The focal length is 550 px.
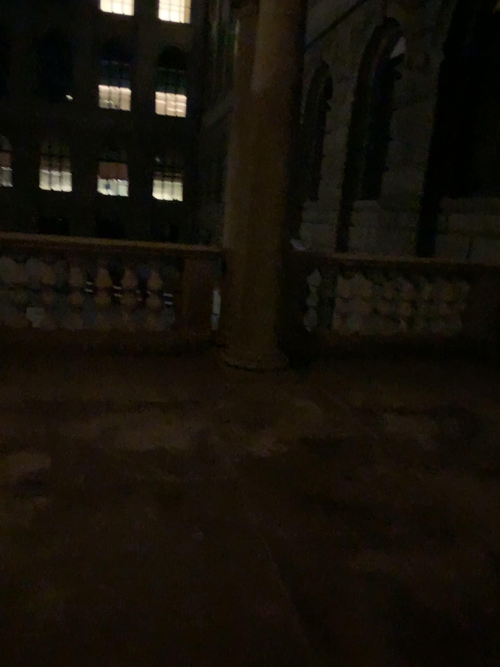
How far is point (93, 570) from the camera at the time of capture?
199 cm

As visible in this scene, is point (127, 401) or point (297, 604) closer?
point (297, 604)

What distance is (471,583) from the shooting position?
2.10 metres

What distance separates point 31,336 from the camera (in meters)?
4.74

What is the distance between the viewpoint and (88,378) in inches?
162

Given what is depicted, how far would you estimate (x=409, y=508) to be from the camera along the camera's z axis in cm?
263

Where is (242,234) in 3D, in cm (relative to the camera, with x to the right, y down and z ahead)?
(-6, -75, 450)

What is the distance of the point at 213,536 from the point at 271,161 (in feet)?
9.12

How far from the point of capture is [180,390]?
3992 millimetres

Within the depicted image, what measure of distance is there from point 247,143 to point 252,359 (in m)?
1.71

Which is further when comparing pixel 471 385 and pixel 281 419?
pixel 471 385

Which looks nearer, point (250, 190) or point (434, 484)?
point (434, 484)

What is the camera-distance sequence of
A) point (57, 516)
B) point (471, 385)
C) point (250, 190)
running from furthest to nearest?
point (471, 385), point (250, 190), point (57, 516)

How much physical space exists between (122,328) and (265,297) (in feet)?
4.48

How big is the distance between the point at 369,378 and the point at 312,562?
8.87 ft

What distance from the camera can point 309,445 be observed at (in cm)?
325

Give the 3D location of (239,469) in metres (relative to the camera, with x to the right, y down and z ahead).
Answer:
(-0.05, 0.75, 2.89)

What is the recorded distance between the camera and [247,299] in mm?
4414

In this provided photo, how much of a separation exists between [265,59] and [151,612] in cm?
364

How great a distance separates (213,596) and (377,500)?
1.08 metres

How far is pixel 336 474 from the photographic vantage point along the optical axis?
2922 millimetres

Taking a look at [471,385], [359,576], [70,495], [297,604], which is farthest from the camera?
[471,385]

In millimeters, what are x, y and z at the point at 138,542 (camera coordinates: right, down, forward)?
(-438, 851, 2178)
